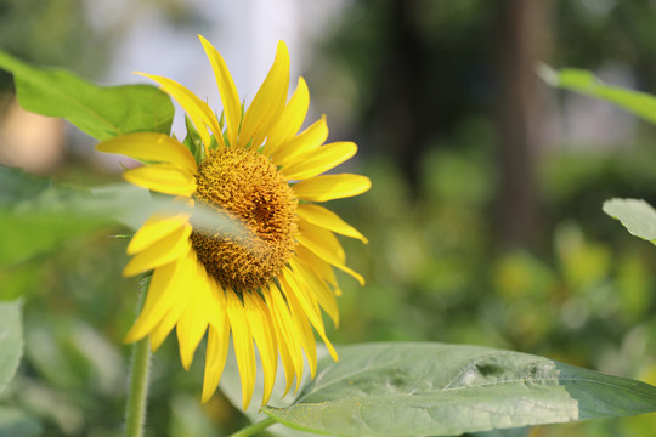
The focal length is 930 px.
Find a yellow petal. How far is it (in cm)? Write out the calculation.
Pixel: (242, 346)
Opposite edges: (233, 291), (247, 407)
Size in pixels = sqrt((247 - 233)^2 + (407 - 291)^2) = 117 px
Physical size ≈ 4.9 cm
Depth = focal length * physical size / size in pixels = 930 * 4.9 / 117 = 38.9 cm
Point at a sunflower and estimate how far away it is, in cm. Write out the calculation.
Pixel: (247, 255)
Opposite edges: (210, 44), (243, 404)
Size in pixels = sqrt((243 - 210)^2 + (404 - 44)^2) = 362 px
Physical size ≈ 16.1 cm
Depth = focal length * physical size / size in pixels = 930 * 16.1 / 362 = 41.4 cm
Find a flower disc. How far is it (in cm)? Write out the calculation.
Pixel: (254, 214)
Opposite edges: (239, 149), (250, 289)
Size in pixels = sqrt((250 - 239)^2 + (289 - 149)^2) = 140 px
Physical size ≈ 6.3 cm
Depth = focal length * physical size / size in pixels = 930 * 6.3 / 140 = 41.9 cm
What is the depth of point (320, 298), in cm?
42.9
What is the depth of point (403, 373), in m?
0.42
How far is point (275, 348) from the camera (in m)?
0.41
